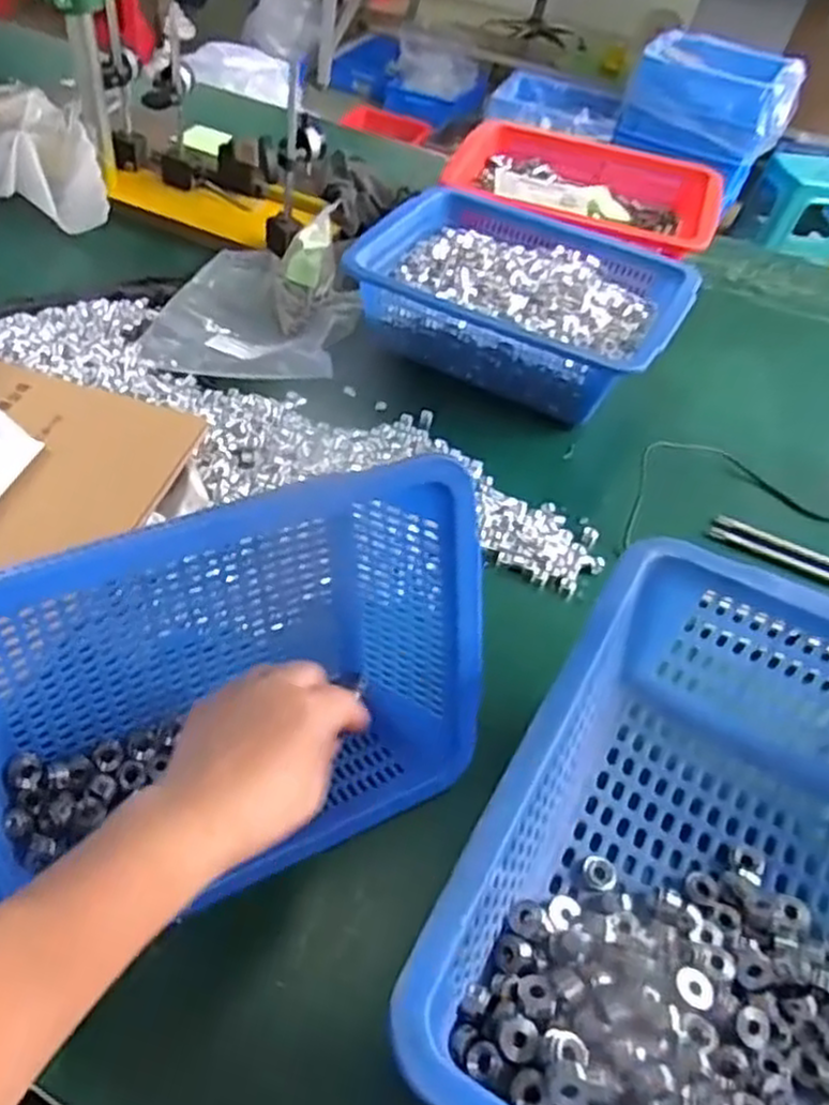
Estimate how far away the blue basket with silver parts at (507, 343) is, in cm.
84.8
